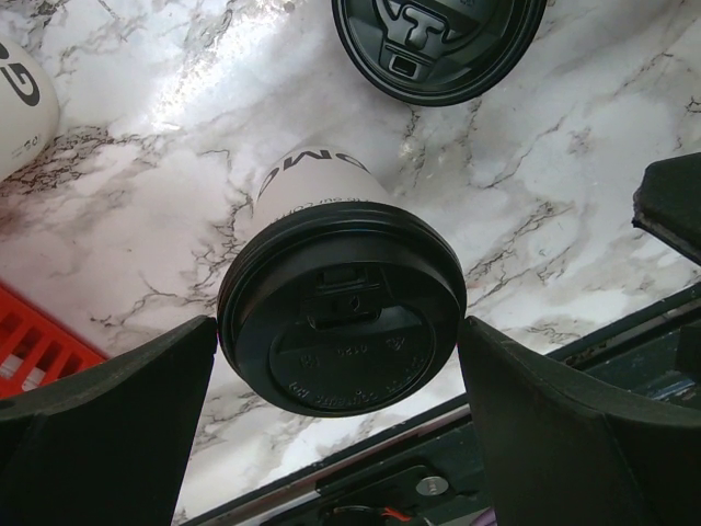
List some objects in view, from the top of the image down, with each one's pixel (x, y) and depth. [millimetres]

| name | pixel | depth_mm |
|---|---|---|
| black plastic part | [667, 203] | 85 |
| red plastic basket | [35, 351] | 257 |

